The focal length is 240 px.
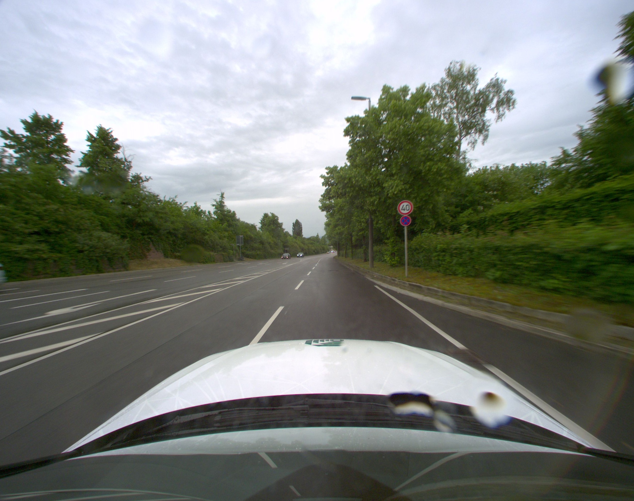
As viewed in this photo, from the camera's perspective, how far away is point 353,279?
12.7 m

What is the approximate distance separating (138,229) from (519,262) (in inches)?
1122

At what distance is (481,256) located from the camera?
6738 mm

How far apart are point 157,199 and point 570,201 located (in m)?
31.5

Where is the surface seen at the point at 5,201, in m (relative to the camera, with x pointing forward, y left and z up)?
(13.69, 18.20, 2.69)

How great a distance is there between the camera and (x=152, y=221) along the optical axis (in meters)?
23.5

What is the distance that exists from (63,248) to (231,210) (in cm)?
3281

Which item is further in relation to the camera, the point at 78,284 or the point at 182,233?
the point at 182,233

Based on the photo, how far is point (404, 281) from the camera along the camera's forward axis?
9.12 meters

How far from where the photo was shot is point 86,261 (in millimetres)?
15675

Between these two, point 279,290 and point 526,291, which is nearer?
point 526,291

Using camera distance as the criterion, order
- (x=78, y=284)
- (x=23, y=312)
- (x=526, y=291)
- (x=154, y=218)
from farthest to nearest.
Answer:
(x=154, y=218) → (x=78, y=284) → (x=23, y=312) → (x=526, y=291)

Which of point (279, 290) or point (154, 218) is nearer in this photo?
point (279, 290)

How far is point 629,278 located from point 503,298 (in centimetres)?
186

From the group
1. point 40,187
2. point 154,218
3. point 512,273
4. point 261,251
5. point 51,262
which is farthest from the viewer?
point 261,251

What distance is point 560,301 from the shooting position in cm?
440

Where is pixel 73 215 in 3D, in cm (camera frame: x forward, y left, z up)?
(1620, 1694, 225)

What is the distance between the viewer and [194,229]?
3087cm

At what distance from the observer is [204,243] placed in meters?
32.4

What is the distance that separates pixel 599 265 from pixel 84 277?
887 inches

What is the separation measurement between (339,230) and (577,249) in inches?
1047

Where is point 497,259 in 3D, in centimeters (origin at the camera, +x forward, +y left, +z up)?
(614, -455, -27)

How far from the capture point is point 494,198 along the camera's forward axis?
15.5 meters
